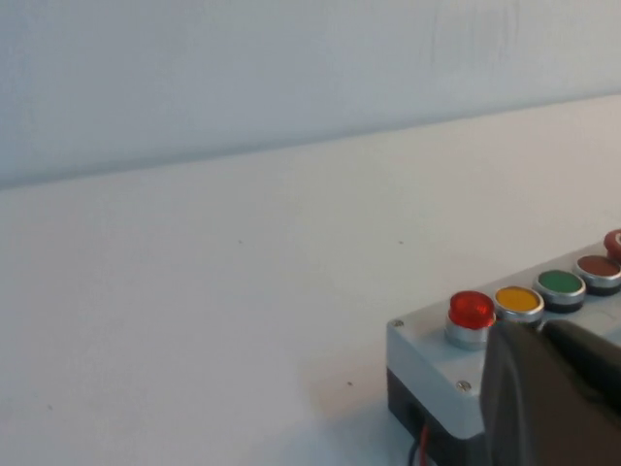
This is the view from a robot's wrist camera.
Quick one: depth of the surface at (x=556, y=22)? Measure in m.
Depth: 0.82 meters.
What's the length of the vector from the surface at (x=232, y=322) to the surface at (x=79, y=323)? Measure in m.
The distance is about 0.13 meters.
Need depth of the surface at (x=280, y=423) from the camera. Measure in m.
I'd estimate 0.38 meters.
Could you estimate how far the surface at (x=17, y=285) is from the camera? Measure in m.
The depth is 0.55 meters.
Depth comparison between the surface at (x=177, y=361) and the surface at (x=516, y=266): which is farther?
That's the surface at (x=516, y=266).
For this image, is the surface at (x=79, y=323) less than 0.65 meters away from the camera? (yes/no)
yes
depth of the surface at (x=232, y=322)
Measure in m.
Roughly 0.48 meters.
